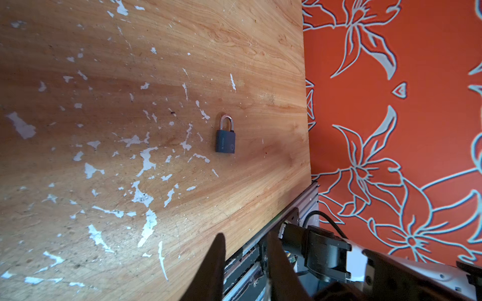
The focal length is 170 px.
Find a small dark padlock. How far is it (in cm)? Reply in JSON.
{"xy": [225, 137], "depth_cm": 28.0}
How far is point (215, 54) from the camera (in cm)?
28.4
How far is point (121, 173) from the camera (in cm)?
18.3
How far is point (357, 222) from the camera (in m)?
0.612
